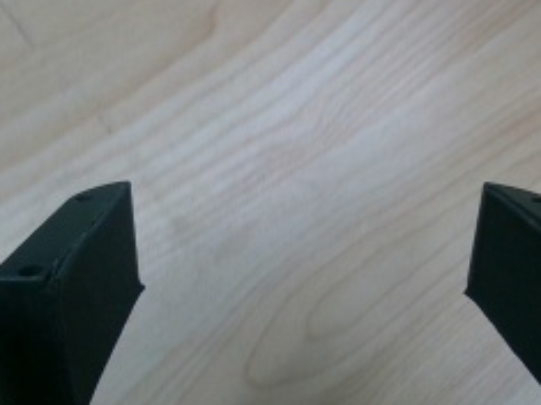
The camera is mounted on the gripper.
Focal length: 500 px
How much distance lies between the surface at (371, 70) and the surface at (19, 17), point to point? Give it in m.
about 0.150 m
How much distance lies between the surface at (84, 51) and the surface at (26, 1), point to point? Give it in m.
about 0.044 m
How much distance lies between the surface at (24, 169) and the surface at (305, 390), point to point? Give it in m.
about 0.123 m
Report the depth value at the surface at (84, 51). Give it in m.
about 0.201 m
